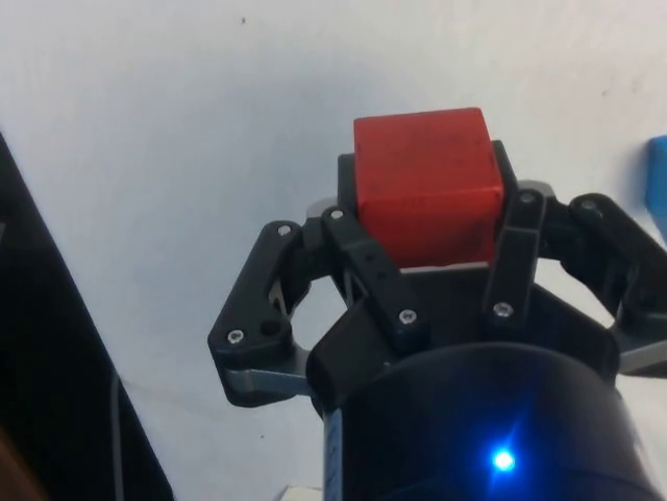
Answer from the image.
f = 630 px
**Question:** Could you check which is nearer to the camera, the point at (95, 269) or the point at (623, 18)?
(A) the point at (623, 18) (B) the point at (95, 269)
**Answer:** (A) the point at (623, 18)

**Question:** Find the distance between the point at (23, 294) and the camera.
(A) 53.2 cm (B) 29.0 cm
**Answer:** (A) 53.2 cm

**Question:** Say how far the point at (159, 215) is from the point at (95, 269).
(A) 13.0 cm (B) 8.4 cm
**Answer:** (B) 8.4 cm

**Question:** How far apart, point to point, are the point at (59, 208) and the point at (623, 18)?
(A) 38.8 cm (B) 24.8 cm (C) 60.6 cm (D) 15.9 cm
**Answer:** (A) 38.8 cm

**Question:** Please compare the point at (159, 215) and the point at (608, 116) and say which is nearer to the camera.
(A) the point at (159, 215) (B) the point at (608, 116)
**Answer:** (B) the point at (608, 116)

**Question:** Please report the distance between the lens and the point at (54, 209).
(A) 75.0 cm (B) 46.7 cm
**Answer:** (B) 46.7 cm

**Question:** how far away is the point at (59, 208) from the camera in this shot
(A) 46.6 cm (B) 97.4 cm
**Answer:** (A) 46.6 cm

